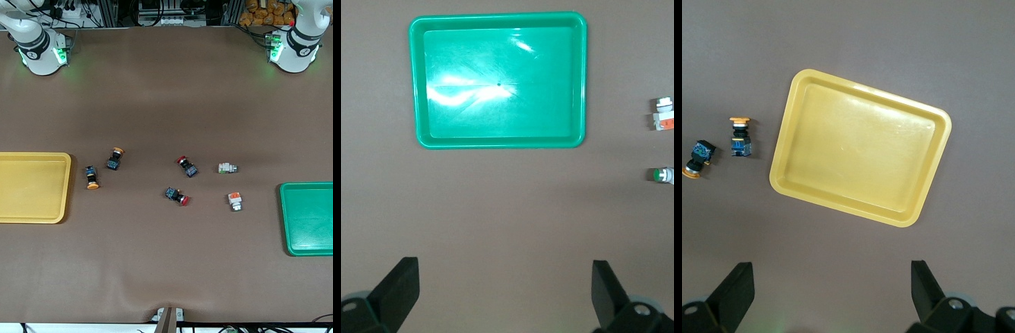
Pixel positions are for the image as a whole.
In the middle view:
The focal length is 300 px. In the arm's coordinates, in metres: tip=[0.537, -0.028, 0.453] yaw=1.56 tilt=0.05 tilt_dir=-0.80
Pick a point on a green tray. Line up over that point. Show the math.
Green tray: at (499, 143)
Going straight down, the gripper lands at: (528, 168)
Error right in the picture ≈ -0.057 m
Error up in the picture ≈ 0.053 m
Picture right, in the arm's axes = (cos(yaw), sin(yaw)) = (cos(1.56), sin(1.56)) = (0.011, 1.000)
Picture up, in the arm's axes = (-sin(yaw), cos(yaw)) = (-1.000, 0.011)
Move = error right × picture right + error up × picture up = -0.057 × (0.011, 1.000) + 0.053 × (-1.000, 0.011) = (-0.054, -0.056) m
New position = tip + move = (0.537, -0.028) + (-0.054, -0.056) = (0.483, -0.084) m
Distance to move = √((-0.054)² + (-0.056)²) = 0.078 m
Lined up already (within 0.02 m)? 0.078 ≥ 0.02, so no
